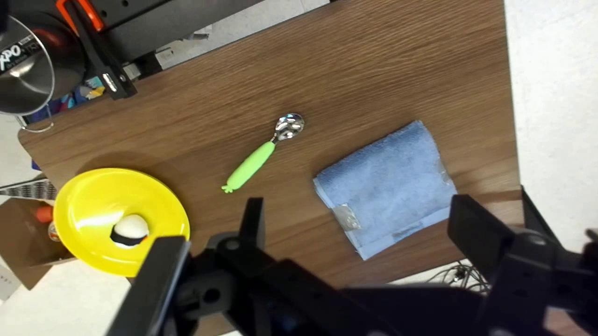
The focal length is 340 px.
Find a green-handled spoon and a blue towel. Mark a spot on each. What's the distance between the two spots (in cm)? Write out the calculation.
Green-handled spoon: pixel (289, 125), depth ≈ 45.0 cm
Blue towel: pixel (387, 189), depth ≈ 48.6 cm
Offset in the image plane ≈ 16.2 cm
Depth offset = 48.6 − 45.0 = 3.6 cm
Straight-line distance = √(offset in the image plane² + depth offset²) = √(16.2² + 3.6²) = 16.6 cm
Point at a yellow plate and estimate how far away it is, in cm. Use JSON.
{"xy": [109, 194], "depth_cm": 48.1}
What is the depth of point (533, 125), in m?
1.183
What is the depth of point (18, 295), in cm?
146.5
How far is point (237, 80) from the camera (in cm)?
42.9
